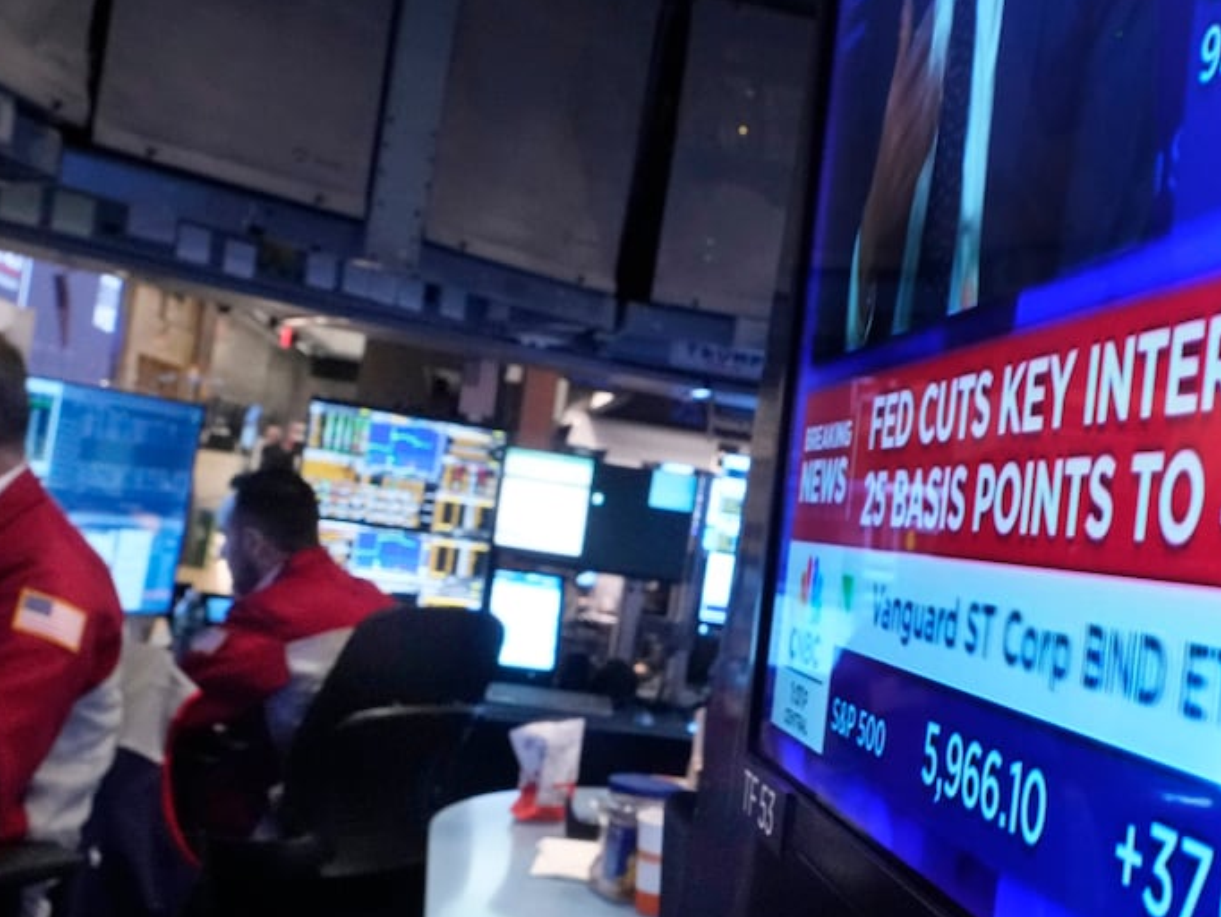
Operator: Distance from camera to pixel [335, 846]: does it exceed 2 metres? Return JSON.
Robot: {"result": true}
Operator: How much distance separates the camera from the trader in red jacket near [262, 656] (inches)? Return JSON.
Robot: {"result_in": 123}
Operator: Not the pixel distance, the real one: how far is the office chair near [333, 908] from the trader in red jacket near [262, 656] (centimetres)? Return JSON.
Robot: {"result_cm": 44}
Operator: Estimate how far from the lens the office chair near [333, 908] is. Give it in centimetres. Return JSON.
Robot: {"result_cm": 300}
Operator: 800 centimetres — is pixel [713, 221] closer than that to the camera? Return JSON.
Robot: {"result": true}
